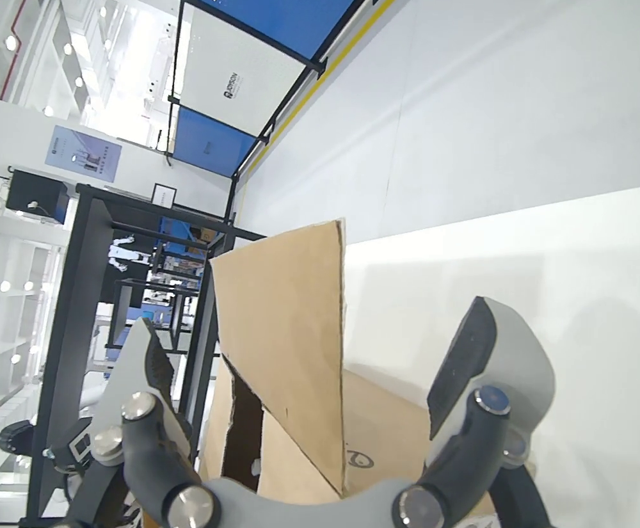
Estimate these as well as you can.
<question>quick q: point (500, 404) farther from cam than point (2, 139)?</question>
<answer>no</answer>
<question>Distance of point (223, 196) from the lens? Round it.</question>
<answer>about 3.7 m</answer>
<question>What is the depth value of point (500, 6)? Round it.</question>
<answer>about 1.2 m</answer>
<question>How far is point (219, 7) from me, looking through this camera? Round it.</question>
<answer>about 2.3 m</answer>
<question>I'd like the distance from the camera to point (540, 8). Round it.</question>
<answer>about 1.0 m</answer>
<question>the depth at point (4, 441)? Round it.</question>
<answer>about 1.3 m</answer>
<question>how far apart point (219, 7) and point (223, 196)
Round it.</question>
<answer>about 1.8 m</answer>
